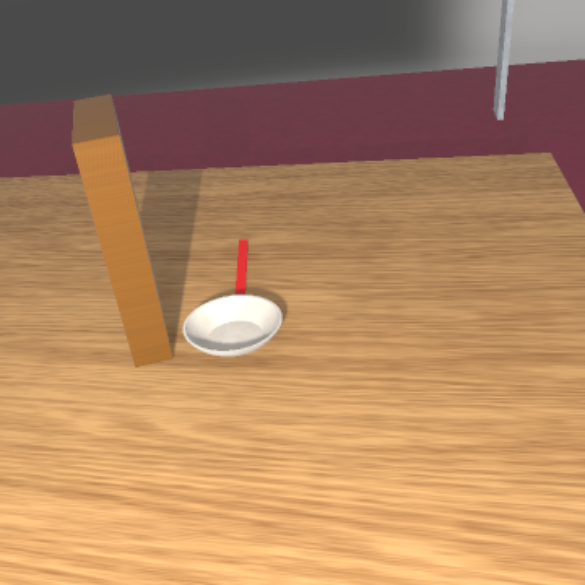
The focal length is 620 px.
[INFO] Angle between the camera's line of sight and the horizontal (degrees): 32°
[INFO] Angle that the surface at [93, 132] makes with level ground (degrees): 1°
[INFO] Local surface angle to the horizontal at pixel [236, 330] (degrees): 0°
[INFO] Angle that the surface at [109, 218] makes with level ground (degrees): 90°
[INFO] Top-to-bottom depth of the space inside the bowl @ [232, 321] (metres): 0.020m
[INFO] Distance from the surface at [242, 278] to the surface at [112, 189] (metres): 0.257m
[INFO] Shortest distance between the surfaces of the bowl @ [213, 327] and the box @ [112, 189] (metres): 0.016m
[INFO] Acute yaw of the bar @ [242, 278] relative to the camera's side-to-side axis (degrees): 88°
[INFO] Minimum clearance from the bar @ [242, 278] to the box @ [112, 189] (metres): 0.082m
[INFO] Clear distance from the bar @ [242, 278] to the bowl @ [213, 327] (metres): 0.027m
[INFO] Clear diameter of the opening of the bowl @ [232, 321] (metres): 0.099m
